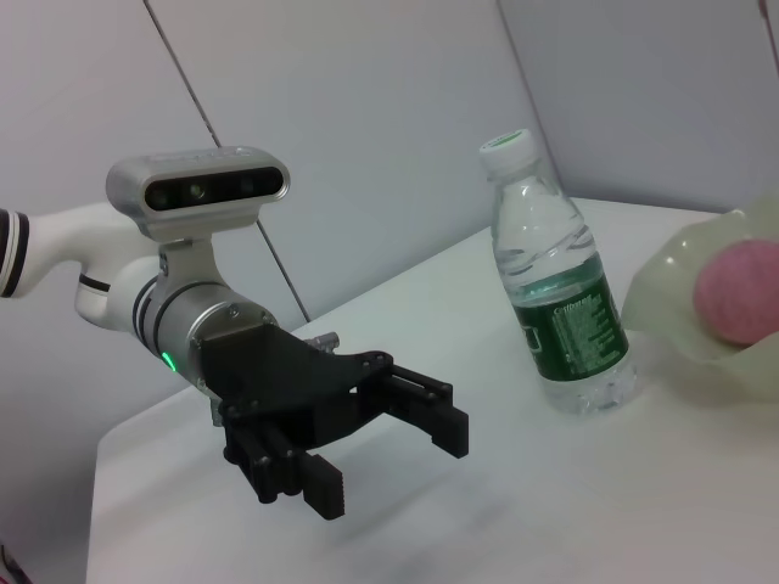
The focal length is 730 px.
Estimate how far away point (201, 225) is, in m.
0.377
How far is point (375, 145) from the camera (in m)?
0.851
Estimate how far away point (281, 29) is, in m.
0.788
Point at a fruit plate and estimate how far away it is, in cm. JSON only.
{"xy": [659, 309], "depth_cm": 46.9}
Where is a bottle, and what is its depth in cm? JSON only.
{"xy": [548, 260], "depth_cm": 42.3}
